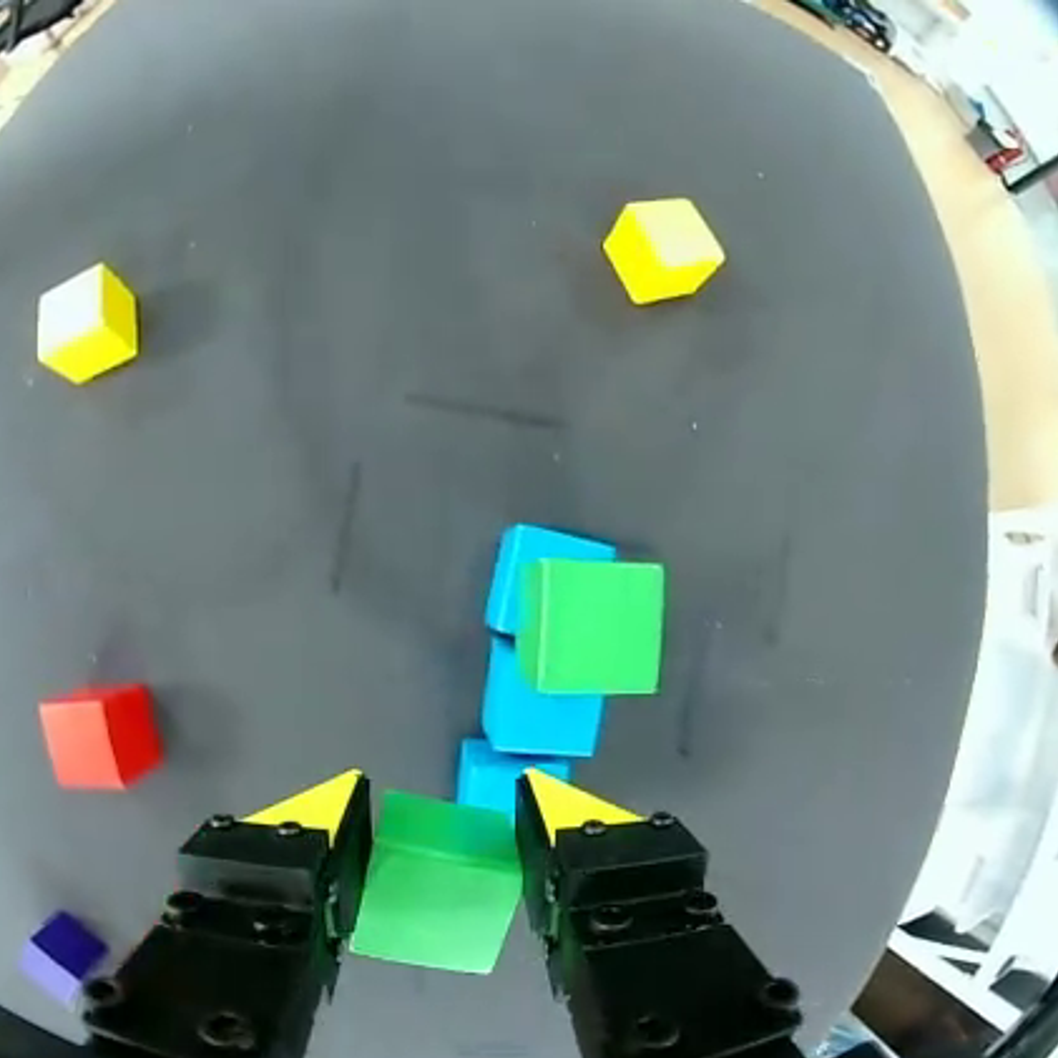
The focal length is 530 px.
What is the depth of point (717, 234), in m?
0.173
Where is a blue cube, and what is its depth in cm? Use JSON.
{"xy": [526, 541], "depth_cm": 14.0}
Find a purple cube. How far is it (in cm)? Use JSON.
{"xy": [79, 953], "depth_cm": 14.4}
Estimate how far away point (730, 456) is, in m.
0.173
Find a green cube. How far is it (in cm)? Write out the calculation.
Location: (591, 614)
Edges: (588, 691), (593, 563)
Apparent span = √((593 − 588)² + (691 − 563)²) = 128 px
True span ≈ 2.8 cm
Distance from the camera = focal length × true span / apparent span = 530 × 2.8 / 128 = 11.6 cm
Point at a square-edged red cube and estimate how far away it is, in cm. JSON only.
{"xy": [101, 735], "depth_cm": 13.3}
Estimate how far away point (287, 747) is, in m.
0.165
